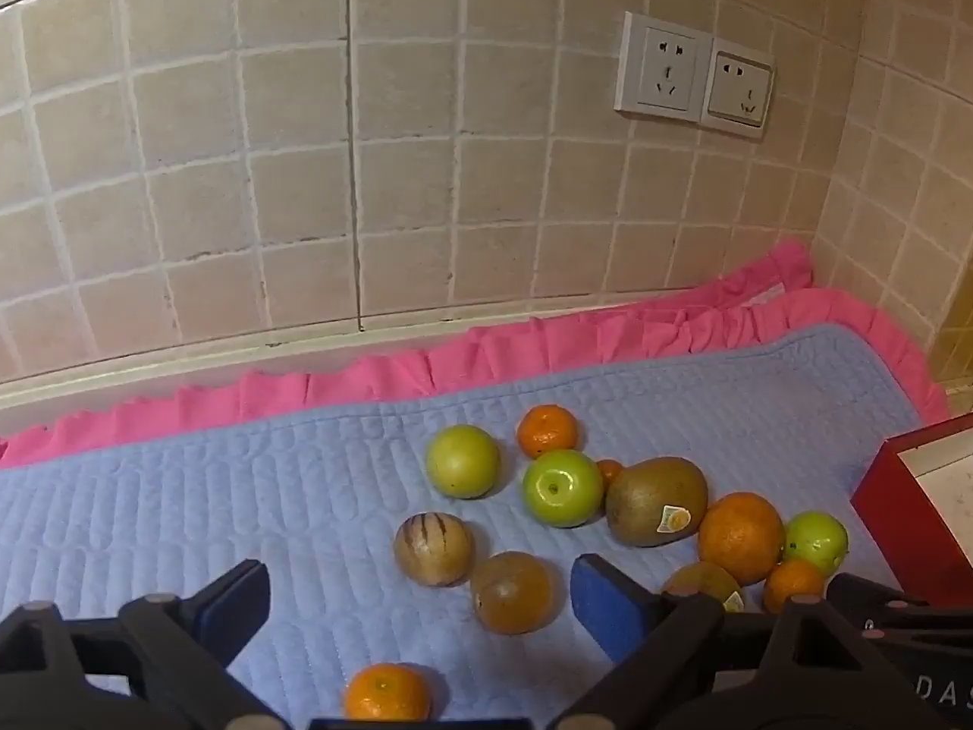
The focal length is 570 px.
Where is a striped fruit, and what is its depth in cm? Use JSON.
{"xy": [436, 547], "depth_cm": 29.2}
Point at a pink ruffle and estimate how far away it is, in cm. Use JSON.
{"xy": [710, 317], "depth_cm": 48.3}
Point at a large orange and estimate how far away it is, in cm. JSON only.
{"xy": [743, 527], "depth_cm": 29.1}
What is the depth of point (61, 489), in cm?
33.0
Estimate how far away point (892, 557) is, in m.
0.303
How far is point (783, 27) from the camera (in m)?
0.333
